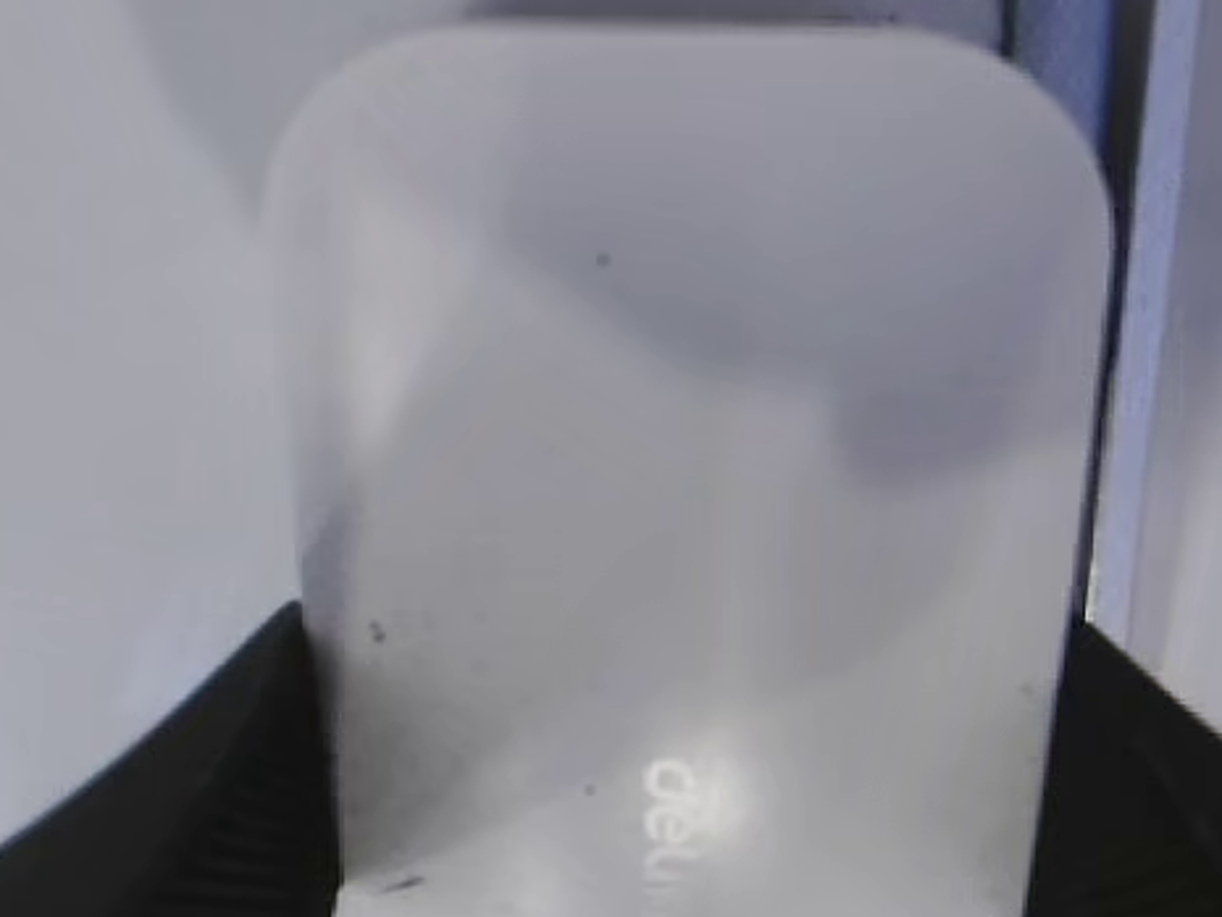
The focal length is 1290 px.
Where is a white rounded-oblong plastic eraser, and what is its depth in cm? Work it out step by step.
Position in the image: (692, 513)
Opposite edges: (306, 555), (1076, 555)
Apparent size = 1076 - 306 = 770 px
Actual size ~ 6.2 cm
Distance = focal length * actual size / apparent size = 1290 * 6.2 / 770 = 10.4 cm
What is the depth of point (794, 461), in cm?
10.0
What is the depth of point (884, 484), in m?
0.101
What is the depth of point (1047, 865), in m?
0.103
